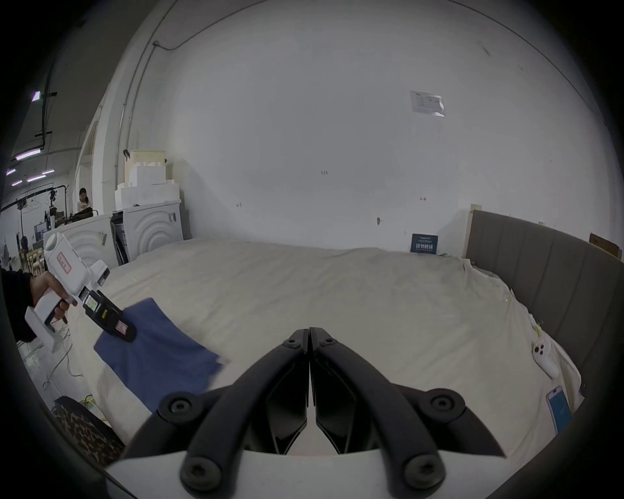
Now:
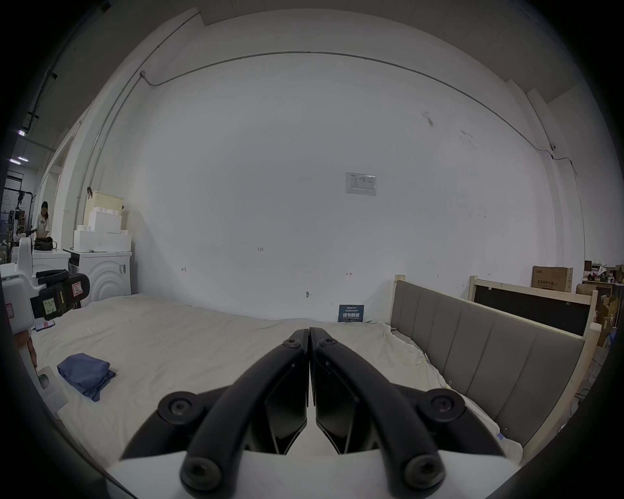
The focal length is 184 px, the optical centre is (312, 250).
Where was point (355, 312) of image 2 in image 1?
[428, 243]
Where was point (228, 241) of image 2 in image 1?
[287, 167]
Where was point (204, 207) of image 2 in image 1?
[256, 138]
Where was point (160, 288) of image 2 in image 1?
[214, 230]
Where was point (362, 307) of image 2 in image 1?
[435, 238]
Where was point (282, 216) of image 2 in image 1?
[346, 136]
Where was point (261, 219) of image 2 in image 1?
[322, 140]
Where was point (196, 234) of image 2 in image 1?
[250, 166]
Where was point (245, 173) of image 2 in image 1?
[298, 97]
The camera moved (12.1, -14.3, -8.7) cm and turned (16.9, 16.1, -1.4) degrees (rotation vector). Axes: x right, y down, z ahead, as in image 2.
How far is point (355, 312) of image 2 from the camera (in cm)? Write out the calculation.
Same point in image 1: (428, 243)
Lens distortion: too large to triangulate
Estimated depth ≈ 122.3 cm
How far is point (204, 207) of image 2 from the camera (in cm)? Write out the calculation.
Same point in image 1: (256, 138)
Lens distortion: too large to triangulate
Estimated depth ≈ 122.9 cm
